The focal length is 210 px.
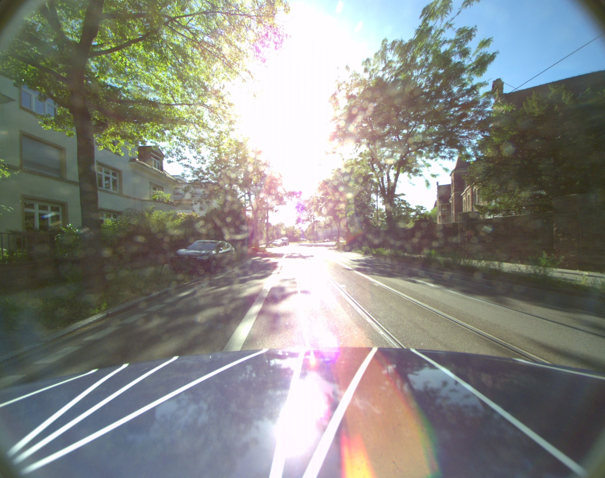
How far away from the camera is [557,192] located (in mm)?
12659

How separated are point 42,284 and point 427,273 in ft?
47.6

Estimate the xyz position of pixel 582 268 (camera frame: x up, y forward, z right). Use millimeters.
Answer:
(-975, 7597, 9982)

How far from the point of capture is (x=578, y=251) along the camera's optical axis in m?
7.70

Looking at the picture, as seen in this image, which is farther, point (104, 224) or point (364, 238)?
point (364, 238)

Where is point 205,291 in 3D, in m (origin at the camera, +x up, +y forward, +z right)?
(-1.73, 7.32, -3.39)

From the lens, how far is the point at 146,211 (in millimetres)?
18482

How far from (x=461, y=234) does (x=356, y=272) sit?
7.90 m

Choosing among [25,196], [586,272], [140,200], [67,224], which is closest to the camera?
[586,272]

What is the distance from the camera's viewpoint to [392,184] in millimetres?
14190

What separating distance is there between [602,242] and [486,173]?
8620mm

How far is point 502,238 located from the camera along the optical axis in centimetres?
1060

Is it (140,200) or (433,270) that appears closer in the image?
(433,270)

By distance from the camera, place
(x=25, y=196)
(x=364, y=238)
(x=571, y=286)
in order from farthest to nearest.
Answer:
(x=364, y=238) → (x=25, y=196) → (x=571, y=286)

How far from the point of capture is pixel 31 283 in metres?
6.64

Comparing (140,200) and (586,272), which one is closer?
(586,272)

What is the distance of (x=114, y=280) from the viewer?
5.96m

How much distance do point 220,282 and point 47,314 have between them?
493cm

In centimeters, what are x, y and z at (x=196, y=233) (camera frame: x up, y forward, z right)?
(79, 2198, -1112)

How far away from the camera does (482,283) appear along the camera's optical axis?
750cm

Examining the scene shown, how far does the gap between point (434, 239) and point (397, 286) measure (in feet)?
35.3

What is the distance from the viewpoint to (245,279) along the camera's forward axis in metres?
9.14

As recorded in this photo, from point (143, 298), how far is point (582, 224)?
14.8 m
